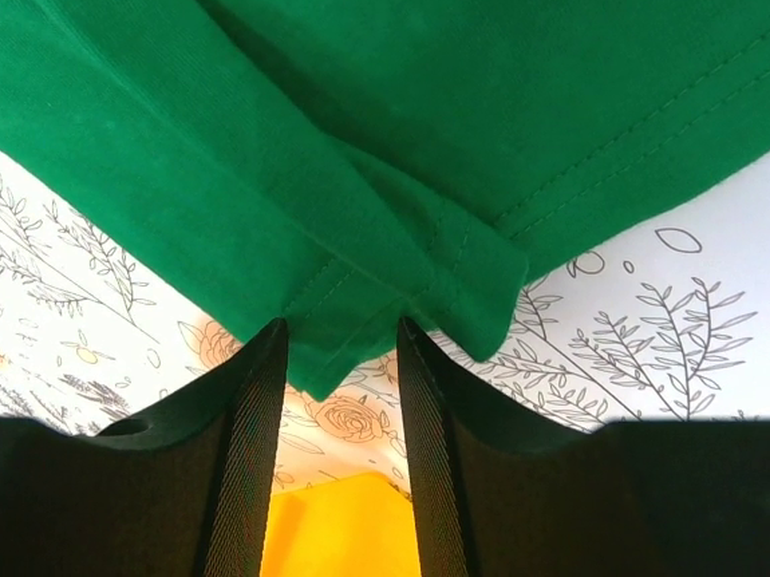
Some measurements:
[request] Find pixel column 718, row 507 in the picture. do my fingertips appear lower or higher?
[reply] higher
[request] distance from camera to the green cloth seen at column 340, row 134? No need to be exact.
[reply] about 5 inches
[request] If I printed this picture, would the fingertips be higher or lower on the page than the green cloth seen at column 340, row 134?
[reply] lower
